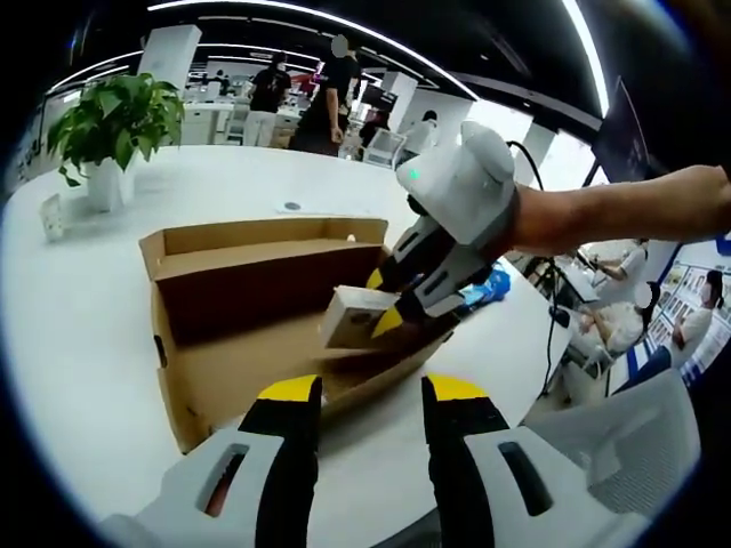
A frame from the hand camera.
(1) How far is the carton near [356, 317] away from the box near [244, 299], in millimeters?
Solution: About 129 mm.
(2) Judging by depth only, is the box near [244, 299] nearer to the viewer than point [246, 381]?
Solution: No.
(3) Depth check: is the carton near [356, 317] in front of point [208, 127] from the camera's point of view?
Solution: Yes.
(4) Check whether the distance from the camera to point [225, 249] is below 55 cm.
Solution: Yes.
